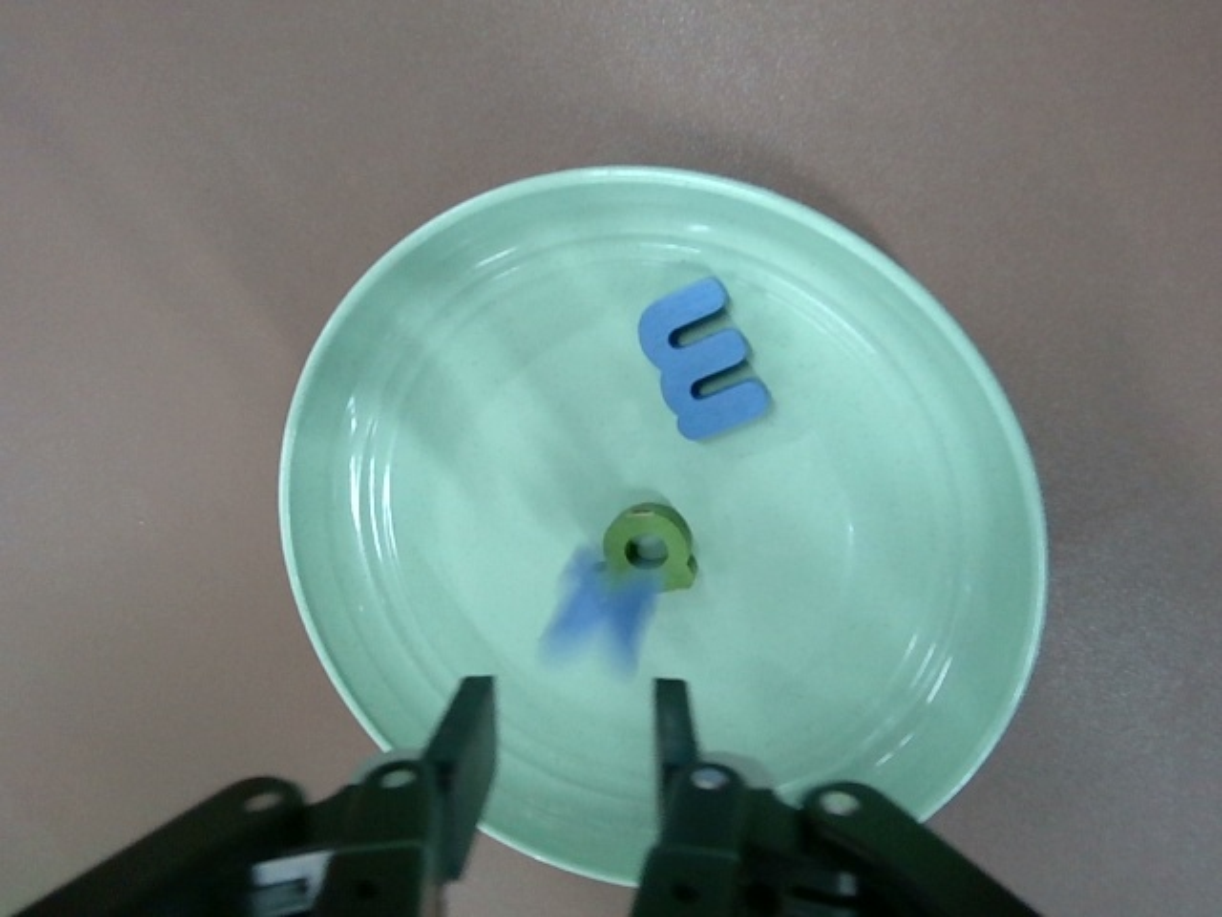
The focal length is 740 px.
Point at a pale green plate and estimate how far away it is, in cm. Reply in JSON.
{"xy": [413, 440], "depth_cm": 21.6}
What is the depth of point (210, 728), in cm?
28.5
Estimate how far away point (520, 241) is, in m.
0.184
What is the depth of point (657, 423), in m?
0.200
